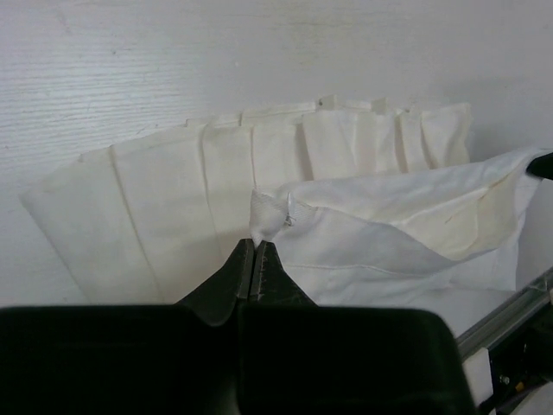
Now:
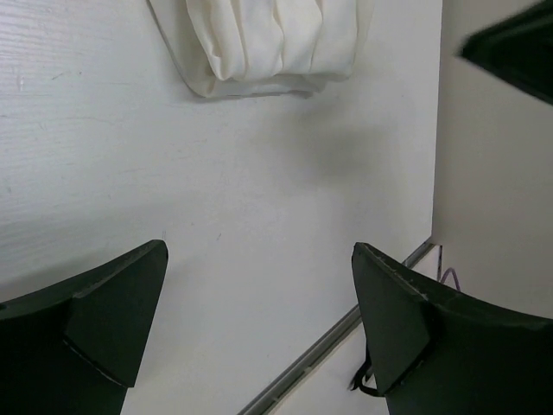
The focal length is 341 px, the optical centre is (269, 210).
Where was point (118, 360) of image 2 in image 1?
on the gripper
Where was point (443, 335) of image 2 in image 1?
on the gripper
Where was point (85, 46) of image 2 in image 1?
[161, 102]
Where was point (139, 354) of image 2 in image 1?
on the gripper
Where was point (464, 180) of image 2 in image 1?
out of view
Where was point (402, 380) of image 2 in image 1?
on the gripper
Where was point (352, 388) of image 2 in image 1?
out of view
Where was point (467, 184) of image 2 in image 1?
out of view
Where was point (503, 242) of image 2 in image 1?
out of view
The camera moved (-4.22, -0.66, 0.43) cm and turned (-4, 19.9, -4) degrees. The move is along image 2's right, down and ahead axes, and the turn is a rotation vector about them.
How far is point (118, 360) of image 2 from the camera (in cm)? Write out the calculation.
Same point in image 1: it moves with the camera, so can't triangulate
Depth ≈ 10.6 cm
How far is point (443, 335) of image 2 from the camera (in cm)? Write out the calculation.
Same point in image 1: it moves with the camera, so can't triangulate
Depth ≈ 7.1 cm
